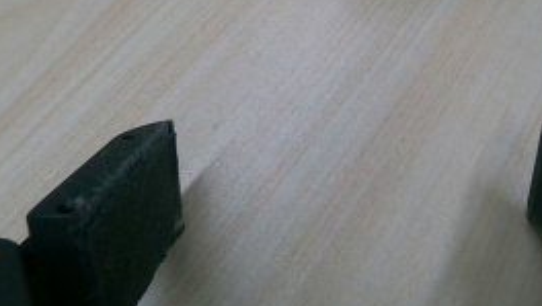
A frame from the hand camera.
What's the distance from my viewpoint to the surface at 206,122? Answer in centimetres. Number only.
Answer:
11.7
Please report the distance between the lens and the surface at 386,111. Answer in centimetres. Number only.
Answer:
11.3
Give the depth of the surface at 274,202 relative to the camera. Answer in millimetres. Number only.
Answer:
107
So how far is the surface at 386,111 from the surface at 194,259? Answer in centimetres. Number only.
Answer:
5.9
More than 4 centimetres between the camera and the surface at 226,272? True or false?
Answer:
True.
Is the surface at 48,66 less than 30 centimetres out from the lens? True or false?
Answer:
True.
